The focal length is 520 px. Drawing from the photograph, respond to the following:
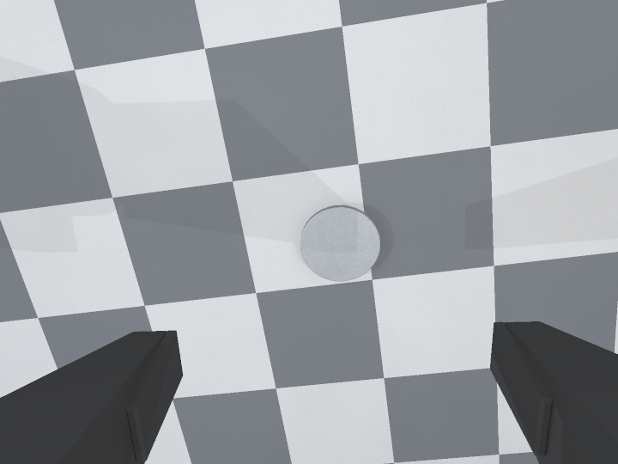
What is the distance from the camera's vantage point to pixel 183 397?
0.154 metres

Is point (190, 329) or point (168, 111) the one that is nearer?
point (168, 111)

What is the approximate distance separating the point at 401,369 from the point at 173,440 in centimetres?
7.4

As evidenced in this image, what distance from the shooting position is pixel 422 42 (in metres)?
0.115

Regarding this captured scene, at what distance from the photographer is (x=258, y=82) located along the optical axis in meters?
0.120

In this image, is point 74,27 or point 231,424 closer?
point 74,27

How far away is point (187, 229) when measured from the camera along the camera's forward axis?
134mm

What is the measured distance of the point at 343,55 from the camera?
117 millimetres

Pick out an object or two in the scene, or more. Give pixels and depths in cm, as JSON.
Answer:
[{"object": "coin", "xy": [340, 243], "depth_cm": 13.1}]

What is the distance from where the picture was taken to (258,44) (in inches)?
4.61

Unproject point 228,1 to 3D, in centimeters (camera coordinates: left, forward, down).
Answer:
(1.8, 11.4, -5.1)

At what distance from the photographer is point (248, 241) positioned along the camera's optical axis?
0.442 ft

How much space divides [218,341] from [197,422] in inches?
1.18

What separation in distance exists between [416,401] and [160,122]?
0.342ft

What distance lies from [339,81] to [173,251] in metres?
0.061

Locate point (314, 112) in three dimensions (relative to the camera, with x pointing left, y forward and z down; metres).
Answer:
(-0.001, 0.122, -0.028)

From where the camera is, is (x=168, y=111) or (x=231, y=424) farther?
(x=231, y=424)

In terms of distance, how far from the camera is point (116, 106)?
0.124 m
